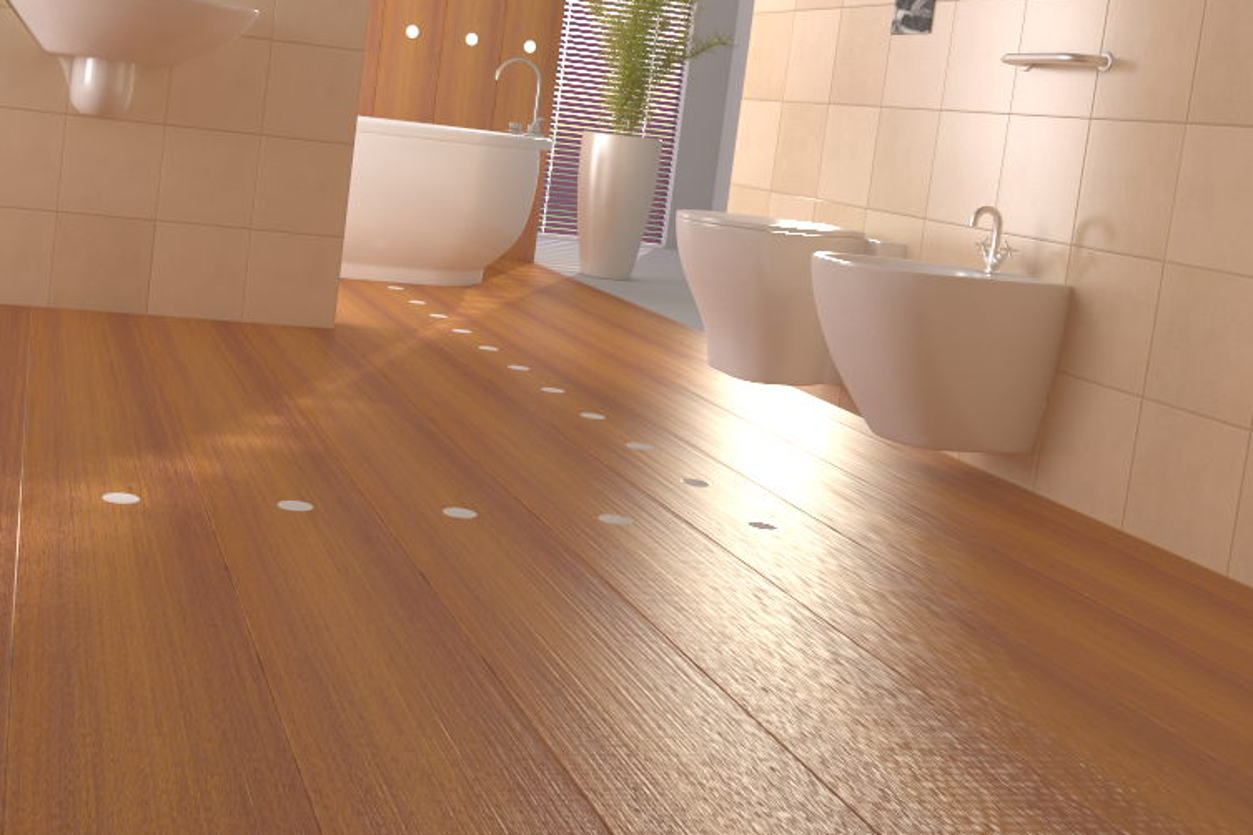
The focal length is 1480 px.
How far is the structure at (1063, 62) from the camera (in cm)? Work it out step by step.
Endpoints: (1001, 59), (1112, 62)
Real span ≈ 23.7 cm
Span in the image = √((1112 − 1001)² + (62 − 59)²) = 111 px
Depth = focal length × real span ÷ span in the image = 1480 × 23.7 ÷ 111 = 316.0 cm
